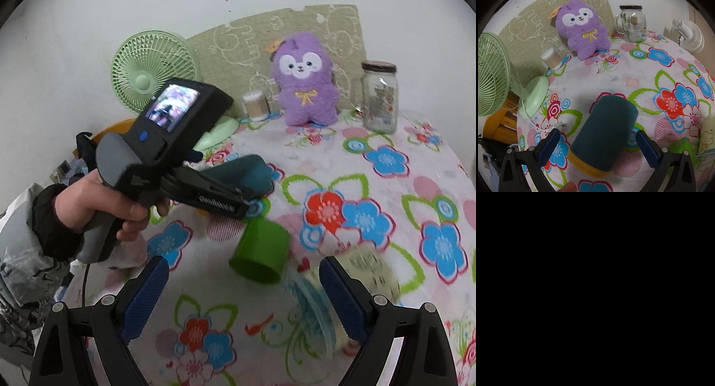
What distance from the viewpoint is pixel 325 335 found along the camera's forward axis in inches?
4.96

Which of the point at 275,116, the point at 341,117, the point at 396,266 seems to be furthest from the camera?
the point at 275,116

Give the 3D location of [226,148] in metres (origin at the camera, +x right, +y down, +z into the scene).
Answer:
(-0.025, -0.099, 0.438)

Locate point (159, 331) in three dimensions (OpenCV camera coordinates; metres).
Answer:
(-0.091, 0.156, 0.175)

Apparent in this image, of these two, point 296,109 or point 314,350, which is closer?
point 314,350

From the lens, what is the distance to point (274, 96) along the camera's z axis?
0.49 meters

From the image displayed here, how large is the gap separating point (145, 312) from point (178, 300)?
145 millimetres

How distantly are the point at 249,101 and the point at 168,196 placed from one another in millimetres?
405

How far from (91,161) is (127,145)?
2.743 ft

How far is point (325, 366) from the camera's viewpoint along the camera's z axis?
0.11 metres

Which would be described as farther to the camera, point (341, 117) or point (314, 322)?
point (341, 117)

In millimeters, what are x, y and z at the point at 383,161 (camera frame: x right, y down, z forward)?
(232, -54, 257)

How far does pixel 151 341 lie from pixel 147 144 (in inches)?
8.28

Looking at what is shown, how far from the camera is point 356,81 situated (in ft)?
1.22

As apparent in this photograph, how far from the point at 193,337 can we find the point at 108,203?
0.15 meters

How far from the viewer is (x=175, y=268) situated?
0.24m

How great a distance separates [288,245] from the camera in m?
0.18

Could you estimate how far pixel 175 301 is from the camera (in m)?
0.20

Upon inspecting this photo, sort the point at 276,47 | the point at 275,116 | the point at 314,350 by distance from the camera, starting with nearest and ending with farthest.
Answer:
the point at 314,350 < the point at 276,47 < the point at 275,116

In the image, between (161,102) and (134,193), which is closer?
(134,193)

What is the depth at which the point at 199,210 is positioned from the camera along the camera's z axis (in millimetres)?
307

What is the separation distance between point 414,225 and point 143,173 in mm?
284

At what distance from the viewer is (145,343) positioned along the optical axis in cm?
16.4
